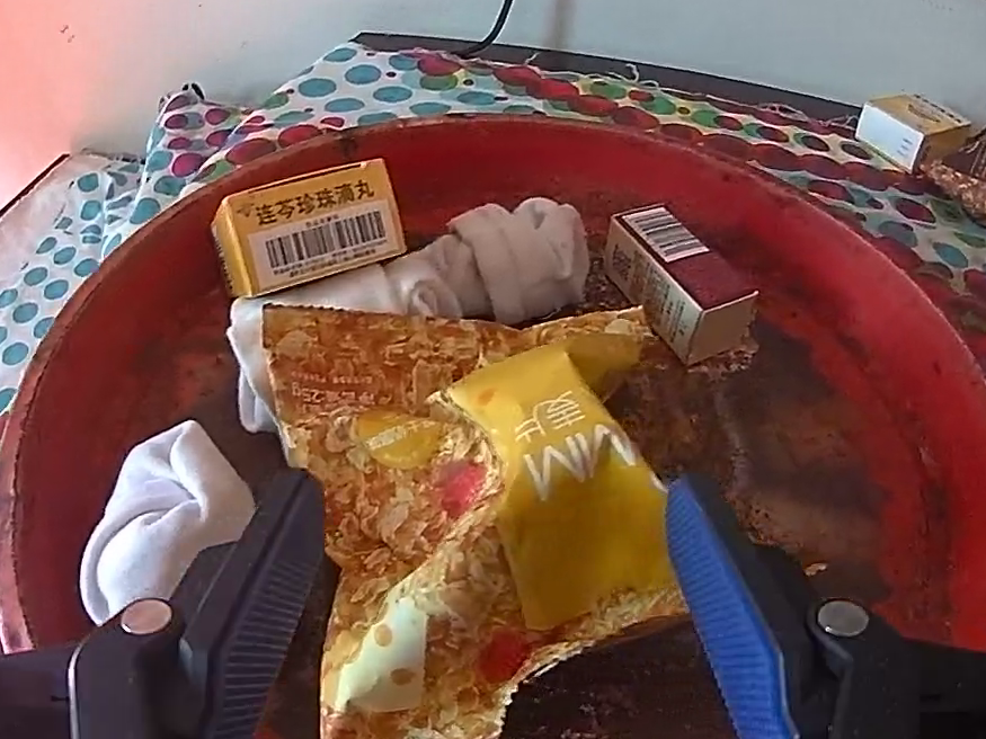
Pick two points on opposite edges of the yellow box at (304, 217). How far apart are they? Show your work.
True span ≈ 3.0 cm
Edges: (293, 178), (322, 277)
Span in the image = √((322 - 293)² + (277 - 178)²) = 103 px
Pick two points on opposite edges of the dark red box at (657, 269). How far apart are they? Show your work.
True span ≈ 6.9 cm
Edges: (608, 227), (743, 342)
Span in the image = √((743 - 608)² + (342 - 227)²) = 177 px
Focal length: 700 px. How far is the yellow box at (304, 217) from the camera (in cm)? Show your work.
Distance = focal length · true span / span in the image = 700 · 3.0 / 103 = 20.4 cm
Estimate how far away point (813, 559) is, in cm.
18.6
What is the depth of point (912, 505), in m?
0.199
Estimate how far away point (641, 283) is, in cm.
26.1
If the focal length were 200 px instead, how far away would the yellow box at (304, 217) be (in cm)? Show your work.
Distance = focal length · true span / span in the image = 200 · 3.0 / 103 = 5.8 cm
